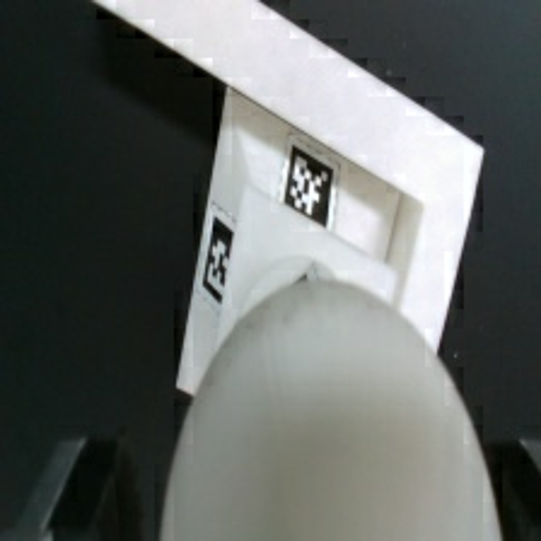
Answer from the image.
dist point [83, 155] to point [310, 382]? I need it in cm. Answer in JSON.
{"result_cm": 16.1}

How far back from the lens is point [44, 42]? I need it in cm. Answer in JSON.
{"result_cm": 17.5}

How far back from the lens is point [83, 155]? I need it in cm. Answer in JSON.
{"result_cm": 18.1}

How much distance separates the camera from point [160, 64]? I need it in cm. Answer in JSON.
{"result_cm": 17.7}

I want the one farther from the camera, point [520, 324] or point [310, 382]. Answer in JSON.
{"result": "point [520, 324]"}

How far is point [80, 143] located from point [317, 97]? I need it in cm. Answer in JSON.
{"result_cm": 11.2}

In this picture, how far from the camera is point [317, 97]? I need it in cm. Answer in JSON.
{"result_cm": 15.3}

